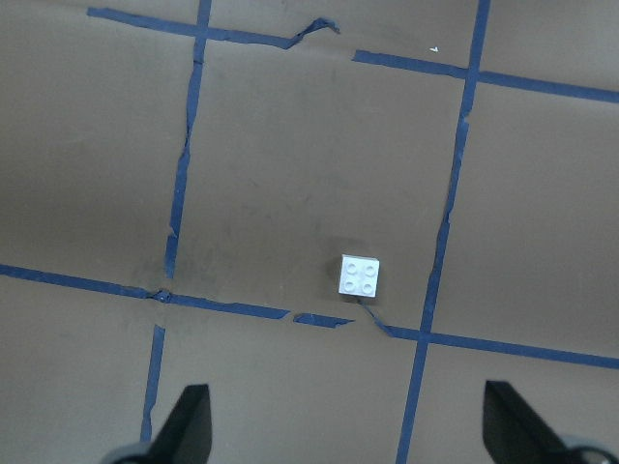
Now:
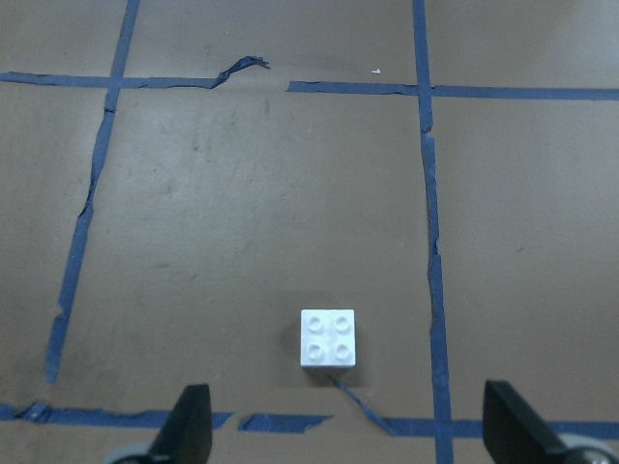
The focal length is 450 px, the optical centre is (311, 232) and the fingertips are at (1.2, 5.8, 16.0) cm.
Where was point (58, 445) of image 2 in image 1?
[178, 316]
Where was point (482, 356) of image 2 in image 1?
[461, 296]
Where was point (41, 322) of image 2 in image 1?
[158, 237]
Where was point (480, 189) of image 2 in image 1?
[494, 175]
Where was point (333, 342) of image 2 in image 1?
[362, 281]
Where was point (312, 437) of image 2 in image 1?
[340, 331]
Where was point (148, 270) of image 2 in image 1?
[234, 208]
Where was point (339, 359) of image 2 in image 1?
[364, 293]
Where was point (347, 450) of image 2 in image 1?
[360, 342]
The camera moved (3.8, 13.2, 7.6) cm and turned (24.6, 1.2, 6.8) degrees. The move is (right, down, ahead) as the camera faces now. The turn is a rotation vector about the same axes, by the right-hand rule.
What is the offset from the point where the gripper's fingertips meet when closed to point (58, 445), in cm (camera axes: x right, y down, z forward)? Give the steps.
In image 1: (178, 316)
Lens distortion: small
Without the rotation = (178, 316) rotated by (-24.6, -1.2, -6.8) degrees = (165, 572)
Disparity in y = 572 - 445 = 127 px
Pixels from centre = 572 - 232 = 340 px
Depth = (focal length × move down - pixels from centre × move ahead) / disparity = (450 × 13.2 - 340 × 7.6) / 127 = (5940 - 2584) / 127 = 3356 / 127 = 26.4 cm
Right of the camera = (x - centre x) × depth / focal length = (58 - 311) × 26.4 / 450 = -14.8 cm
Down from the camera = (y - centre y) × depth / focal length = (445 - 232) × 26.4 / 450 = 12.5 cm
Offset = (right, down, depth) - fingertips = (-14.8, 12.5, 26.4) - (1.2, 5.8, 16.0) = (-16.0, 6.7, 10.4) cm
Is that point where the fingertips would close? no
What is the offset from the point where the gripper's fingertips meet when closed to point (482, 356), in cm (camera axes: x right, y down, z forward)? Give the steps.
In image 1: (461, 296)
Lens distortion: small
Without the rotation = (461, 296) rotated by (-24.6, -1.2, -6.8) degrees = (494, 496)
Disparity in y = 496 - 356 = 140 px
Pixels from centre = 496 - 232 = 264 px
Depth = (focal length × move down - pixels from centre × move ahead) / disparity = (450 × 13.2 - 264 × 7.6) / 140 = (5940 - 2006.4) / 140 = 3933.6 / 140 = 28.1 cm
Right of the camera = (x - centre x) × depth / focal length = (482 - 311) × 28.1 / 450 = 10.7 cm
Down from the camera = (y - centre y) × depth / focal length = (356 - 232) × 28.1 / 450 = 7.7 cm
Offset = (right, down, depth) - fingertips = (10.7, 7.7, 28.1) - (1.2, 5.8, 16.0) = (9.5, 1.9, 12.1) cm
Is that point where the fingertips would close? no
